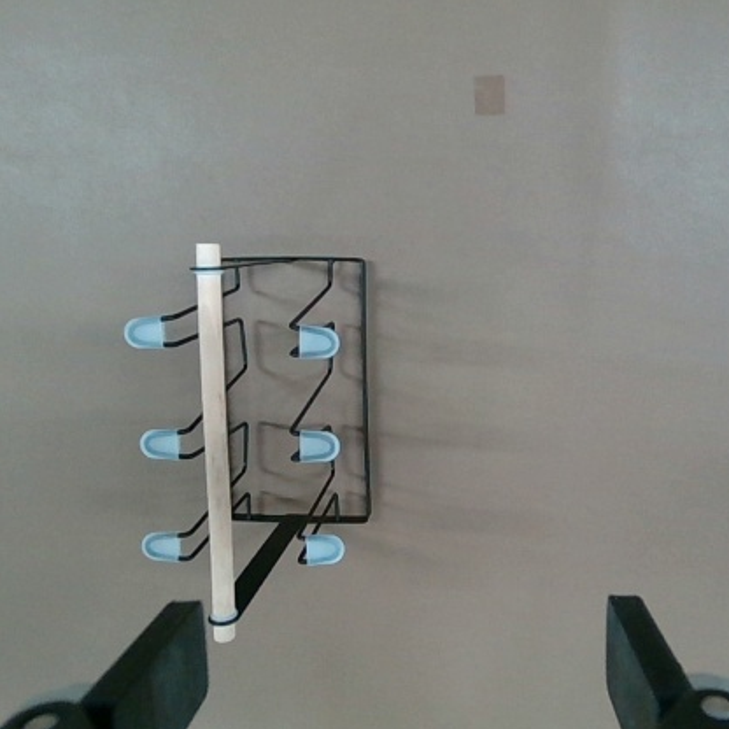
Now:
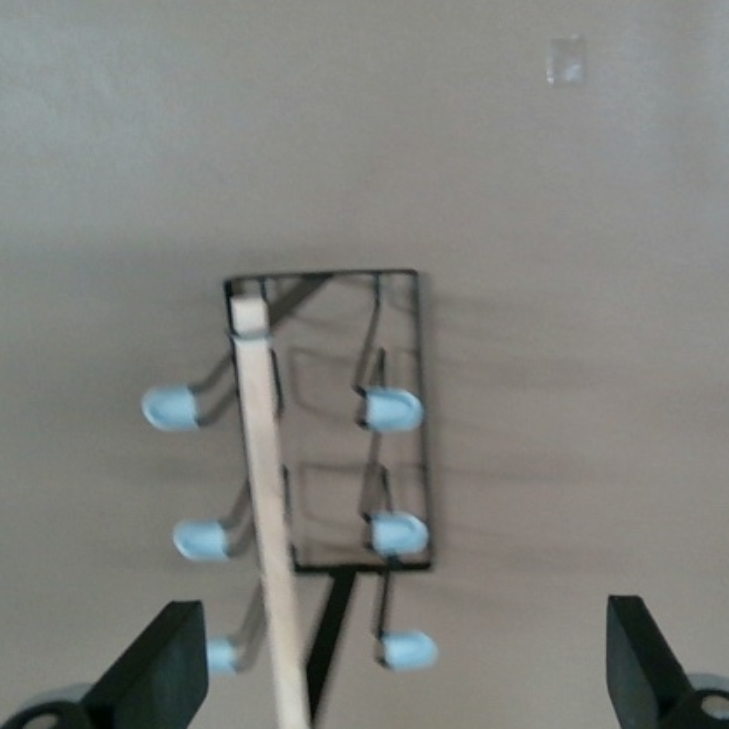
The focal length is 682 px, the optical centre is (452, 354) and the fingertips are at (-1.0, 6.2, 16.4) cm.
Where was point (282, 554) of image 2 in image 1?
[223, 452]
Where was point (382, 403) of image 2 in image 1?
[311, 337]
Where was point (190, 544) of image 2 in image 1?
[152, 446]
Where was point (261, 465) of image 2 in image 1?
[209, 372]
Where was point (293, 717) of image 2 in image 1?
[222, 594]
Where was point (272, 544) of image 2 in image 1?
[214, 440]
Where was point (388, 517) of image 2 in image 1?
[314, 434]
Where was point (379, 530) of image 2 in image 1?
[304, 442]
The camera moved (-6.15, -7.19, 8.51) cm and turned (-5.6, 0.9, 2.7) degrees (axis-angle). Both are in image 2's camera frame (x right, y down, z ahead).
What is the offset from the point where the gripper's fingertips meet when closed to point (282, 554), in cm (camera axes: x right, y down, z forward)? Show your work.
Match in image 1: (223, 452)
Lens distortion: small
Corrected for the turn = (223, 452) rotated by (5.6, -0.9, -2.7) degrees = (217, 396)
Parallax in y = 396 − 554 = -158 px
Pixels from centre = 396 − 354 = 42 px
Depth = (focal length × move down − pixels from centre × move ahead) ÷ parallax = (682 × (-7.19) − 42 × 8.51) ÷ (-158) = (-4903.58 − 357.42) ÷ (-158) = -5261 ÷ (-158) = 33.3 cm
Right of the camera = (x − centre x) × depth ÷ focal length = (282 − 452) × 33.3 ÷ 682 = -8.3 cm
Down from the camera = (y − centre y) × depth ÷ focal length = (554 − 354) × 33.3 ÷ 682 = 9.8 cm
From the fingertips = (right, down, depth) − fingertips = (-8.3, 9.8, 33.3) − (-1.0, 6.2, 16.4) = (-7.3, 3.6, 16.9) cm
Would closing now pinch that exact spot? no
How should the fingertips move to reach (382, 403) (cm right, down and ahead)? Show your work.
Match in image 1: (311, 337)
Lens distortion: small
Corrected for the turn = (311, 337) rotated by (5.6, -0.9, -2.7) degrees = (297, 277)
Parallax in y = 277 − 403 = -126 px
Pixels from centre = 277 − 354 = -77 px
Depth = (focal length × move down − pixels from centre × move ahead) ÷ parallax = (682 × (-7.19) − (-77) × 8.51) ÷ (-126) = (-4903.58 − (-655.27)) ÷ (-126) = -4248.31 ÷ (-126) = 33.7 cm
Right of the camera = (x − centre x) × depth ÷ focal length = (382 − 452) × 33.7 ÷ 682 = -3.5 cm
Down from the camera = (y − centre y) × depth ÷ focal length = (403 − 354) × 33.7 ÷ 682 = 2.4 cm
From the fingertips = (right, down, depth) − fingertips = (-3.5, 2.4, 33.7) − (-1.0, 6.2, 16.4) = (-2.5, -3.8, 17.3) cm
Would closing now pinch that exact spot? no
